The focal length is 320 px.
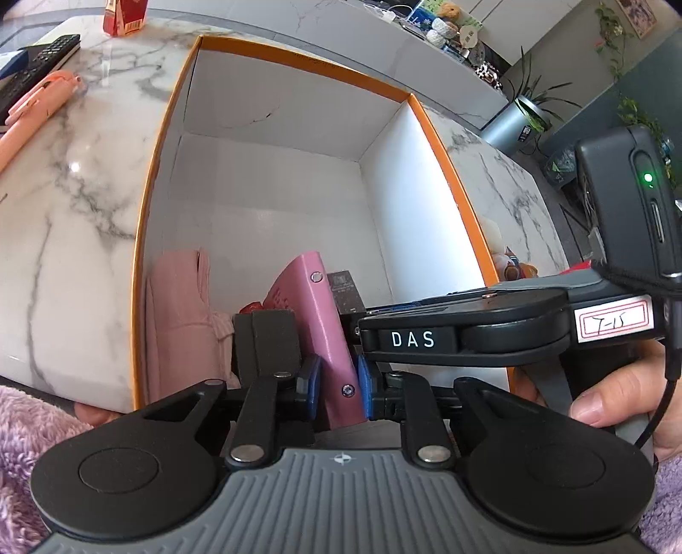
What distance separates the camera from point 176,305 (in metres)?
0.13

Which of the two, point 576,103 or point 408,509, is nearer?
point 408,509

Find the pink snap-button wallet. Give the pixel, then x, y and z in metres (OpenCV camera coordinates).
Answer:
(318, 324), at (-0.011, 0.018, 0.146)

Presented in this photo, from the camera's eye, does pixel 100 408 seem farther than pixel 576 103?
No

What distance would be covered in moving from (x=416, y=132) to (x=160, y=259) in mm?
245

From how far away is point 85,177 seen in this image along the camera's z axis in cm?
20.7

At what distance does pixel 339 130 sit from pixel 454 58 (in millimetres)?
1696

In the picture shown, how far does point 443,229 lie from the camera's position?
0.25m

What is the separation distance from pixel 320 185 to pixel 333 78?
0.11 meters

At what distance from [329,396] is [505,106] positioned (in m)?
2.14

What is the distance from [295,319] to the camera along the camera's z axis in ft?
0.53

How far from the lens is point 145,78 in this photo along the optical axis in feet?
0.91

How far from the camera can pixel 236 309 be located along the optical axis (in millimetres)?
232

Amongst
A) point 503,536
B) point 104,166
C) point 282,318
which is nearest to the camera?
point 503,536

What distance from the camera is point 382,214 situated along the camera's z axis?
32.1cm

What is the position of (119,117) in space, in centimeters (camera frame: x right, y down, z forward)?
(-24.0, -18.1, 24.4)

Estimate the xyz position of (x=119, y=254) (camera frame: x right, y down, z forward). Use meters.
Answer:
(-0.174, -0.025, 0.204)

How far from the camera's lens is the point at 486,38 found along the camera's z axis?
4.470 feet
